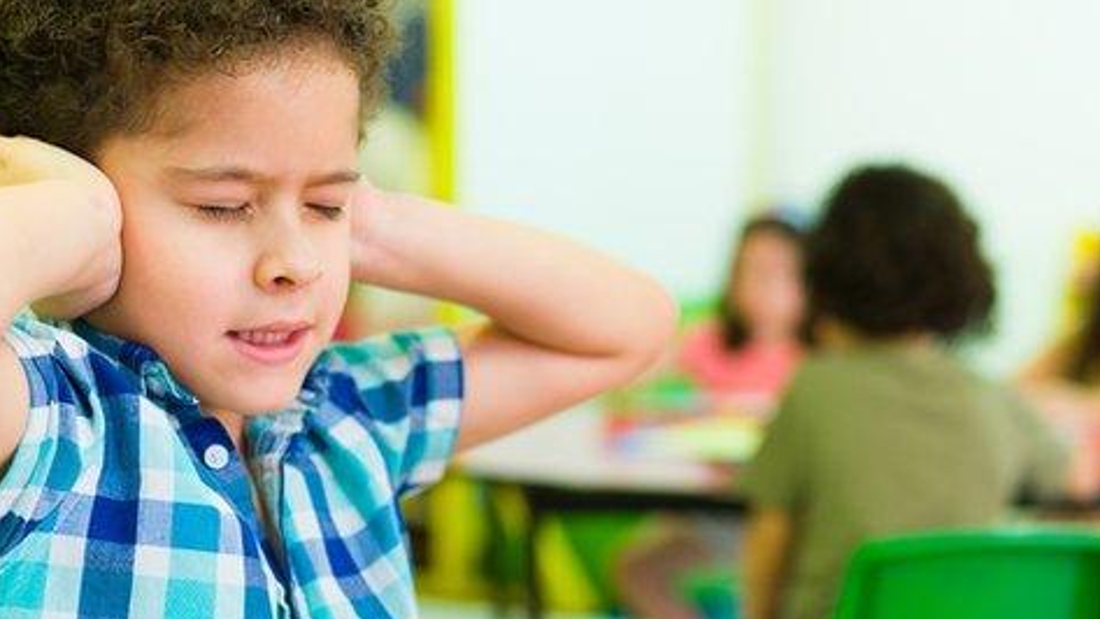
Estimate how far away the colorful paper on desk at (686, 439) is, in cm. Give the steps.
Opposite edges: (613, 433), (760, 442)
True size ≈ 21.7 cm
Apparent size = sqrt((760 - 613)^2 + (442 - 433)^2) = 147 px
Focal length ≈ 1960 px
Distance from the camera = focal length * true size / apparent size = 1960 * 21.7 / 147 = 289.3 cm
